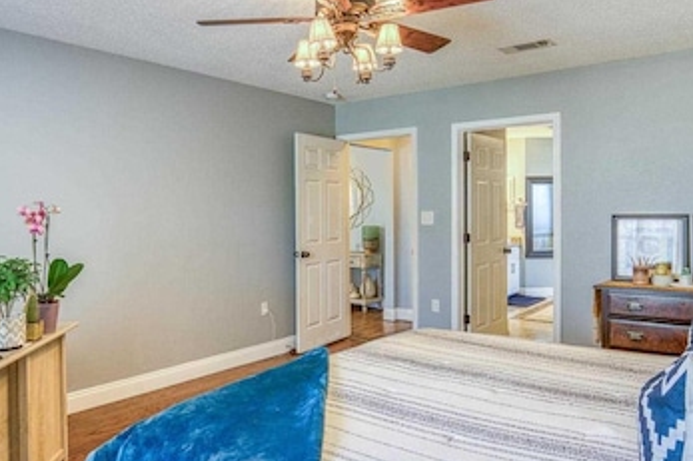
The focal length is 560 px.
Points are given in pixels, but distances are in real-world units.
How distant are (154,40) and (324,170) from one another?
88.2 inches

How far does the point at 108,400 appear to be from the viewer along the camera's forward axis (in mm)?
3858

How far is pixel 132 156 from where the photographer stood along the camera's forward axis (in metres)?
4.00

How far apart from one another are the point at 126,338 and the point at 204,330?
0.71m

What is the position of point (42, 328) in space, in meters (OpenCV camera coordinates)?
(-1.46, 0.46, 2.64)

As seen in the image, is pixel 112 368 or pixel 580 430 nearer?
pixel 580 430

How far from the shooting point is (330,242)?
550 centimetres

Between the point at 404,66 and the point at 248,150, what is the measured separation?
154cm

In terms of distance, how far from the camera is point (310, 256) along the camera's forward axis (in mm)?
5231

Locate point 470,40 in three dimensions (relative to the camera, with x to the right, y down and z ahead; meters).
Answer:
(0.80, -1.25, 3.65)

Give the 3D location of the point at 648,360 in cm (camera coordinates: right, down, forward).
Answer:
(127, 54, 248)

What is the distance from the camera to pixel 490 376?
7.32 ft

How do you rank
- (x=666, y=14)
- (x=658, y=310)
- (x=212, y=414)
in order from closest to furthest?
(x=212, y=414) < (x=666, y=14) < (x=658, y=310)

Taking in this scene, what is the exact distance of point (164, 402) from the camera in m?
3.92

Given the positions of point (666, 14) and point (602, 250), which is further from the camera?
point (602, 250)

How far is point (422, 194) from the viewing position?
5.34 meters

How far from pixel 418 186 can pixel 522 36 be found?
200 cm

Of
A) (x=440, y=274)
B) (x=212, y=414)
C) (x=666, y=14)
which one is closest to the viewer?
(x=212, y=414)

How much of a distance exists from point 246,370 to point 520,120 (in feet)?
10.2

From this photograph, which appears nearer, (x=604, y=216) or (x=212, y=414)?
(x=212, y=414)

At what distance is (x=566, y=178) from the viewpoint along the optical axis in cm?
455

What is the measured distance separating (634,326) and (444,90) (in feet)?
8.17

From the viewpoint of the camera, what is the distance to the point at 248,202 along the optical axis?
4908 mm
